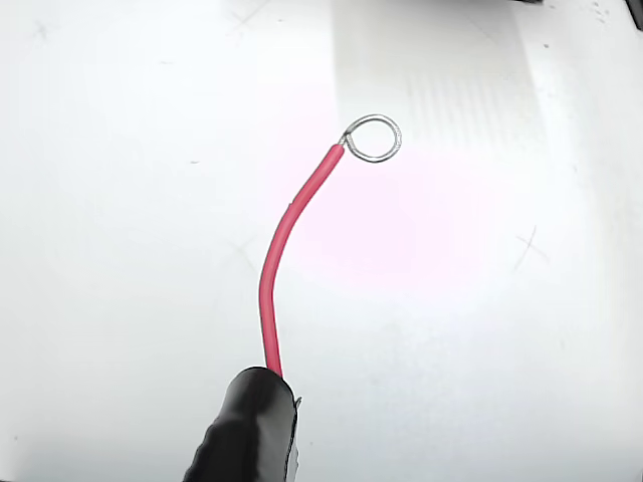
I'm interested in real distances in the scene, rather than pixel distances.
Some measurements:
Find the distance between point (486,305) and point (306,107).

Roughly 0.107 metres.

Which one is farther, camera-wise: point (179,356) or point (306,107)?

Point (306,107).

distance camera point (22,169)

Roughly 0.261 metres.

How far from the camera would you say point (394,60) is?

Roughly 0.290 metres.

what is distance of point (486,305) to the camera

Roughly 0.244 metres.

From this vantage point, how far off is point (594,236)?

Roughly 0.258 metres.

